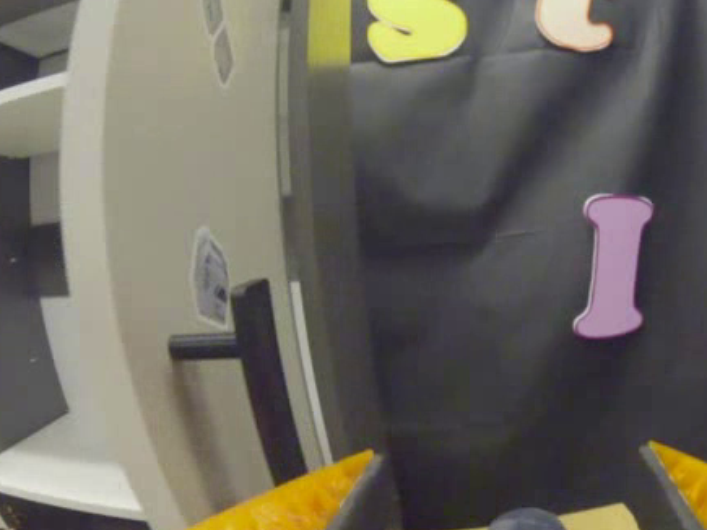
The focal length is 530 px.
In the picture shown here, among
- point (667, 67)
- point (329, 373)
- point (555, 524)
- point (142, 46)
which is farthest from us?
point (667, 67)

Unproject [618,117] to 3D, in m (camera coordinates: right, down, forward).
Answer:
(0.469, -0.310, 0.820)

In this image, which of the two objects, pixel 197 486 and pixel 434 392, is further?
pixel 434 392

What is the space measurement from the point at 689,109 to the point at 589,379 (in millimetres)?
623

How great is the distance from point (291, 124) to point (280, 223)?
0.080m

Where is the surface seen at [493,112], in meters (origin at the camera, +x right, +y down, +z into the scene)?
(0.243, -0.314, 0.880)

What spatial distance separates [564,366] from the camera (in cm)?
87.0

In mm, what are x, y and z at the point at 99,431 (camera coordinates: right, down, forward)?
(-398, 272, 673)

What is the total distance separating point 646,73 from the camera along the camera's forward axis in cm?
79.4

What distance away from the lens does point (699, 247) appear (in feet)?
2.611

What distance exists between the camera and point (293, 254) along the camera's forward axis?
0.375 metres

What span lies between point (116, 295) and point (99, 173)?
0.127 feet

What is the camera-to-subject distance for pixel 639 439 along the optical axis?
0.848m

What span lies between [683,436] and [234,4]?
3.511ft

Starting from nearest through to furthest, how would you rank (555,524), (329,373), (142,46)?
1. (142,46)
2. (329,373)
3. (555,524)

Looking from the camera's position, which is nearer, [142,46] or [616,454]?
[142,46]

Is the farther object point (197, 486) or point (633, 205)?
point (633, 205)

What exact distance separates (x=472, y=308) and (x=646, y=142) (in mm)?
473

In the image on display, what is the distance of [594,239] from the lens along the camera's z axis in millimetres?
844

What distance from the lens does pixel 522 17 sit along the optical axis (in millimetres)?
856

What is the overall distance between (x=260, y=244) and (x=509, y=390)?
0.726 metres

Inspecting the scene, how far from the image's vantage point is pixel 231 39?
254mm

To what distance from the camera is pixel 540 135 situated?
2.835ft
